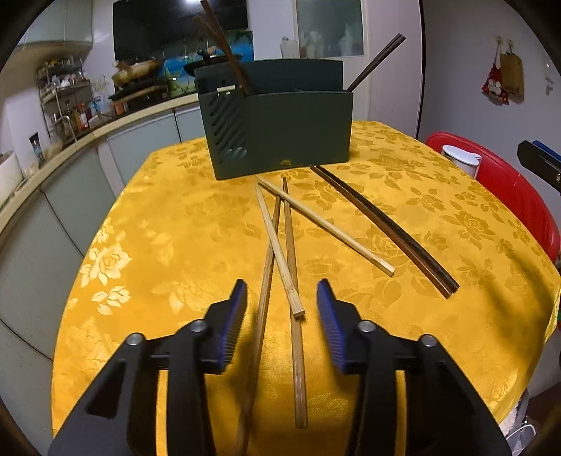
What is the depth value of point (283, 53)? Round it. Don't use digits. -> one hundred five centimetres
does point (326, 135) sit closer to the lens than point (145, 359) does -> no
Identify whichever of point (460, 293) and point (124, 268) lies farther from the camera. -> point (124, 268)
